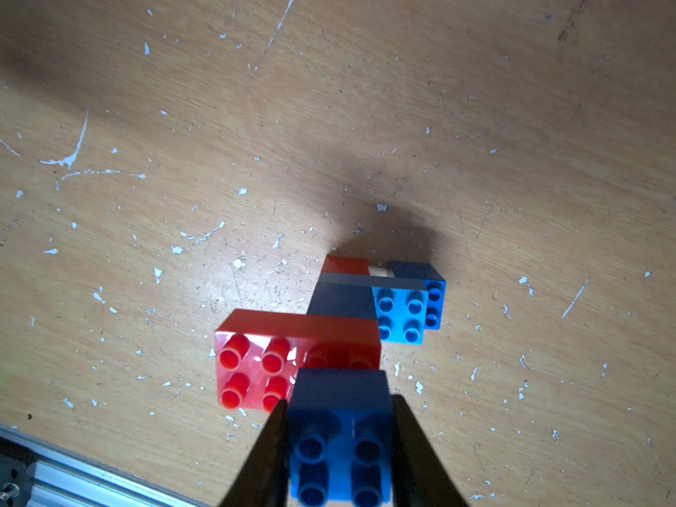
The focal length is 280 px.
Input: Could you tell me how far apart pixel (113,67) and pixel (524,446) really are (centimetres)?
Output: Approx. 42.3cm.
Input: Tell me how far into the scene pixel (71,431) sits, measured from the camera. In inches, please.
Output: Approx. 10.4in.
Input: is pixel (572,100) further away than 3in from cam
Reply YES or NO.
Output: YES.
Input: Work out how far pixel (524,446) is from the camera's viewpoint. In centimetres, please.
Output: Approx. 24.9cm.
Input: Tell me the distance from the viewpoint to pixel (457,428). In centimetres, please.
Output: Approx. 24.7cm.
